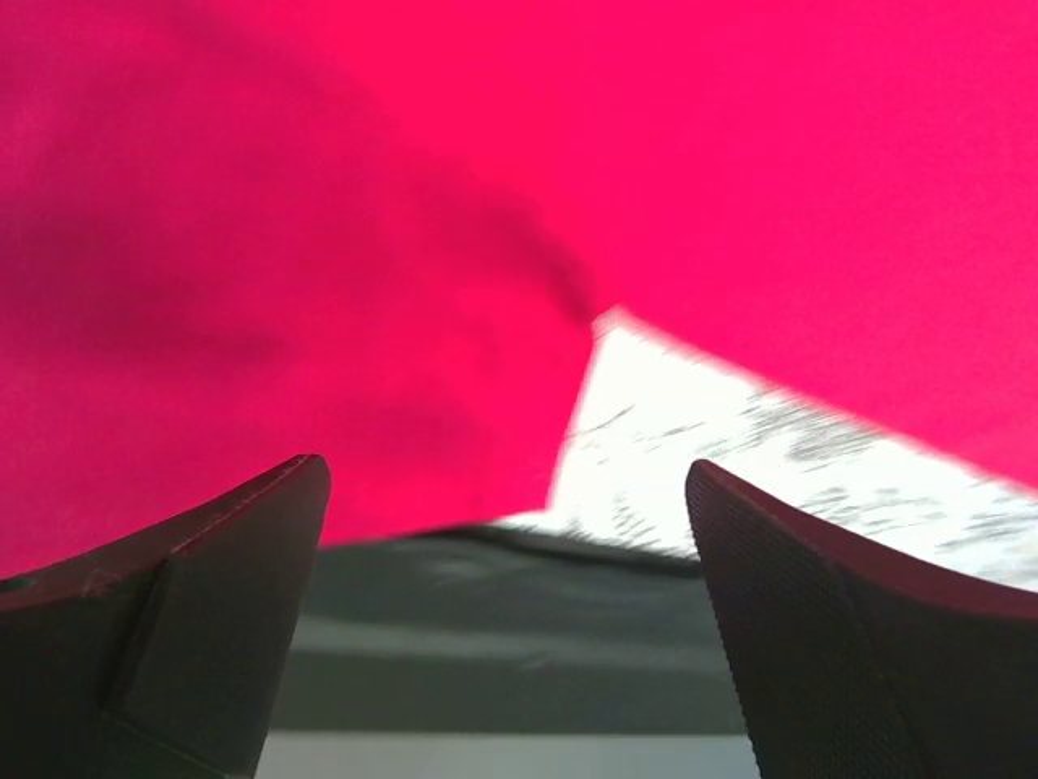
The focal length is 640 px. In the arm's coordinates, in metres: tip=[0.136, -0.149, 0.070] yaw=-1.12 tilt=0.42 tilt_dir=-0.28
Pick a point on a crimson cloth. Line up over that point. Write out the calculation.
Crimson cloth: pixel (341, 231)
Going straight down, the gripper lands at: (451, 362)
Error right in the picture ≈ -0.026 m
Error up in the picture ≈ 0.043 m
Picture right, in the arm's axes = (cos(yaw), sin(yaw)) = (cos(-1.12), sin(-1.12)) = (0.436, -0.900)
Picture up, in the arm's axes = (-sin(yaw), cos(yaw)) = (0.900, 0.436)
Move = error right · picture right + error up · picture up = -0.026 · (0.436, -0.900) + 0.043 · (0.900, 0.436) = (0.027, 0.042) m
Target = tip + move = (0.136, -0.149) + (0.027, 0.042) = (0.163, -0.107) m
Length of the move = √(0.027² + 0.042²) = 0.050 m
Lined up already (within 0.02 m)? 0.050 ≥ 0.02, so no
